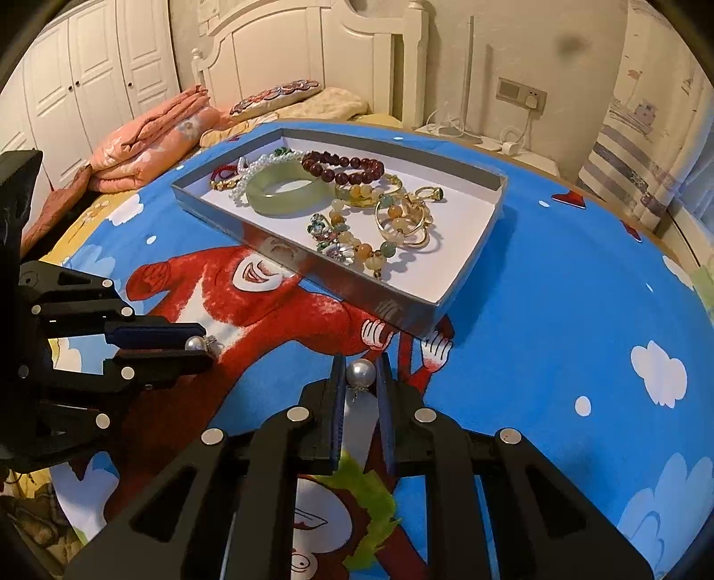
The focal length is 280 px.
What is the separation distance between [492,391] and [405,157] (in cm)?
22.8

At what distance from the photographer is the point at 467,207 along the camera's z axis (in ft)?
0.720

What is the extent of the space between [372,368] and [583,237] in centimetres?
24.5

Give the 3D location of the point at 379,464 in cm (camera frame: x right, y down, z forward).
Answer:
(0.9, 7.4, 10.4)

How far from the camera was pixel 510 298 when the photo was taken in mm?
158

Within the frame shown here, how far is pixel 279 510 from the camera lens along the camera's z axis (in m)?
0.043

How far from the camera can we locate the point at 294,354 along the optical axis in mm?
141

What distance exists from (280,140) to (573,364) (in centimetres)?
39.5

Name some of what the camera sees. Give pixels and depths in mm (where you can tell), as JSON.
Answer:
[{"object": "white headboard", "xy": [312, 54]}, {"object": "shallow grey tray", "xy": [357, 290], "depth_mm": 145}, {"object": "pillow", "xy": [276, 98], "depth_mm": 750}, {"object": "dark red bead bracelet", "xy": [343, 167]}, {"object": "pearl earring", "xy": [194, 343], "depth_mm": 130}, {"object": "folded pink quilt", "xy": [147, 143], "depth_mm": 695}]

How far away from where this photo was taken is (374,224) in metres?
0.205

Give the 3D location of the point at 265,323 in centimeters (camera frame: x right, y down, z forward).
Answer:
(-5.4, 1.6, 15.2)

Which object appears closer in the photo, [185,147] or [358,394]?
[358,394]

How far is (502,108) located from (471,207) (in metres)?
0.852

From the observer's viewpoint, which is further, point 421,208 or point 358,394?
point 421,208

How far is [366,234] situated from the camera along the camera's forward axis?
0.197 meters

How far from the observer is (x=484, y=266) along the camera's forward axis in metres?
0.176

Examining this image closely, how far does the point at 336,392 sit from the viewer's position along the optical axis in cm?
9.2

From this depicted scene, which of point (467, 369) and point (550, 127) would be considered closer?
point (467, 369)
